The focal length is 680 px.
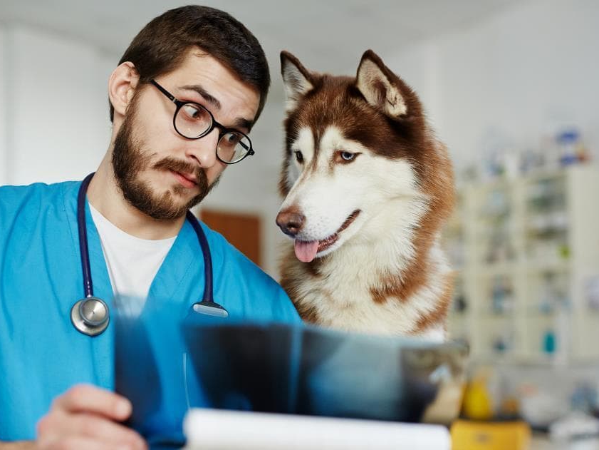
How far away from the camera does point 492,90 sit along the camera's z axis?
4.70 m

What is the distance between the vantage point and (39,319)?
1.00 metres

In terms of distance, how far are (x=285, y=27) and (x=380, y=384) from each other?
13.5 ft

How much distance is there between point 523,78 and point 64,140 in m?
2.96

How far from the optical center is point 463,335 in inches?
181

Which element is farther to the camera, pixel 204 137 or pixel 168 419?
pixel 204 137

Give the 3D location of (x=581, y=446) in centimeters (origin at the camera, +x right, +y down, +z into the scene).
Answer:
(139, 109, 334)

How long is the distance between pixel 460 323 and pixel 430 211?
11.7 ft

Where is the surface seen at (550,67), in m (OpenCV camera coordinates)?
(1.59, -1.00, 4.29)

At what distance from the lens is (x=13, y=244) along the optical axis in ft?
3.46

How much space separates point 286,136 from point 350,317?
1.37 ft

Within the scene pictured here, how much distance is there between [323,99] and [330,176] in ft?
0.49

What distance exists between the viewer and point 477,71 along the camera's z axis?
15.8ft

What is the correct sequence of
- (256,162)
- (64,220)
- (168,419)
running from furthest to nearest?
(256,162)
(64,220)
(168,419)

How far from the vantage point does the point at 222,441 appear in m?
0.54

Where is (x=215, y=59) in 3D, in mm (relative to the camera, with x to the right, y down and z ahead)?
(-139, -273, 1131)

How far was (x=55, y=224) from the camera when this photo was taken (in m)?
1.10

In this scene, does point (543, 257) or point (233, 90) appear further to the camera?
point (543, 257)

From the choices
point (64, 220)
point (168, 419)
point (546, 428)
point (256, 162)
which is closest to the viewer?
point (168, 419)

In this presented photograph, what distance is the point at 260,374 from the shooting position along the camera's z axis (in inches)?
24.9

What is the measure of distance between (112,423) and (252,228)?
5.62 metres

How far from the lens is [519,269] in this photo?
415 cm

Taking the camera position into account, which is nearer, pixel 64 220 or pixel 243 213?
pixel 64 220
